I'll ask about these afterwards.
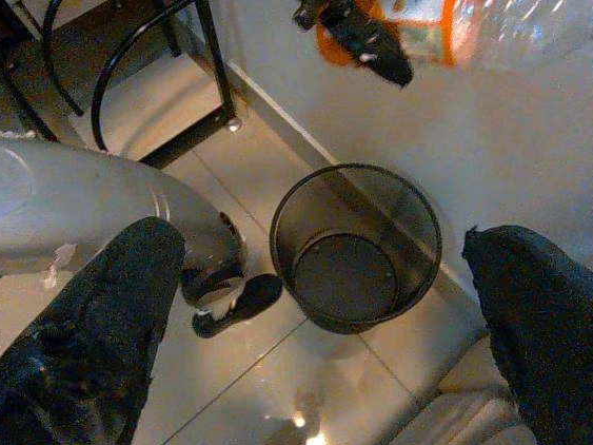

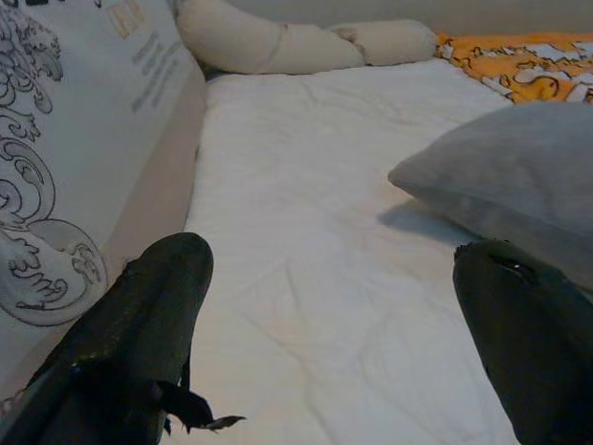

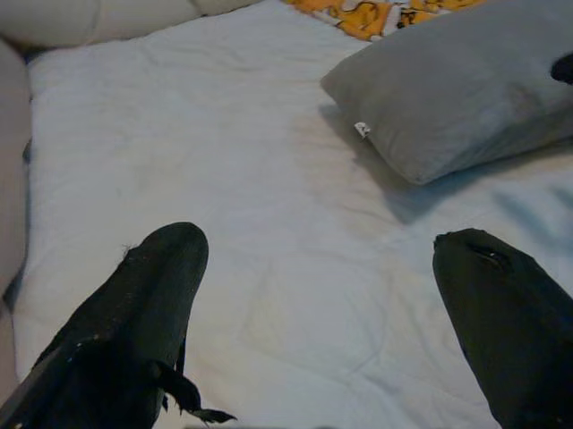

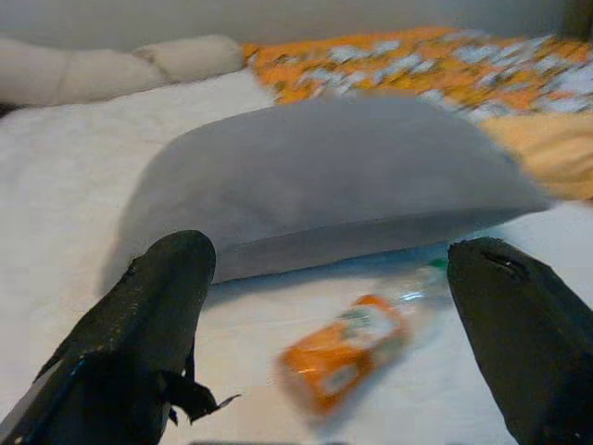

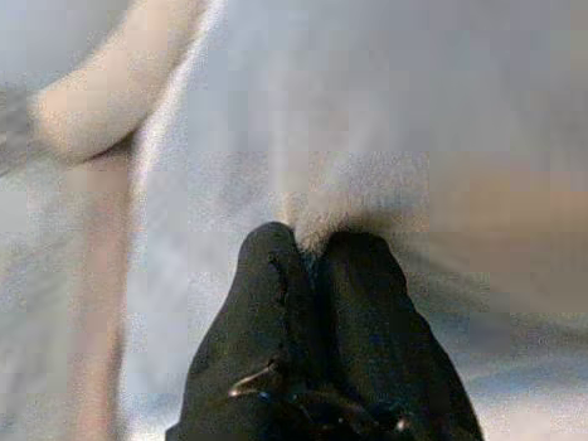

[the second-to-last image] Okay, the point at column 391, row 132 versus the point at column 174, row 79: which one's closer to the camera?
The point at column 391, row 132

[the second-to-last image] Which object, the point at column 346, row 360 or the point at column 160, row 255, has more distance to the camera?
The point at column 346, row 360

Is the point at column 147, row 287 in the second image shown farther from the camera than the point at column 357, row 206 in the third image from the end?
No

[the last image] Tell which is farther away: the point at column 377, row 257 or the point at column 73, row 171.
The point at column 73, row 171

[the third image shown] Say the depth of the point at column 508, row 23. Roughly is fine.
About 38 cm

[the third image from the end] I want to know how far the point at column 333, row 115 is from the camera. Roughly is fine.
About 54 cm

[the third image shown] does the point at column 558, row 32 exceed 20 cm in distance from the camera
Yes

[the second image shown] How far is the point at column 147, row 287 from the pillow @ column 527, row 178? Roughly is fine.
About 38 cm

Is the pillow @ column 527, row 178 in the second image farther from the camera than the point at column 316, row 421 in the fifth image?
Yes

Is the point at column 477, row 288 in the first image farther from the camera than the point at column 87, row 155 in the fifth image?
No

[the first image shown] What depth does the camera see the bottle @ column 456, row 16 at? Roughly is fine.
About 21 cm

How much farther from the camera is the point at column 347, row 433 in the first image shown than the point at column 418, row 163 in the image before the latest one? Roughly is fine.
43 cm

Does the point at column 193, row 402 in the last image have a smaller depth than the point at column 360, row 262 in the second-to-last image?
Yes

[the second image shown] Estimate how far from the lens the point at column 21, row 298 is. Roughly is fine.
About 23 cm

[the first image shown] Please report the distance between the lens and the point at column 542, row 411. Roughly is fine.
About 7 cm

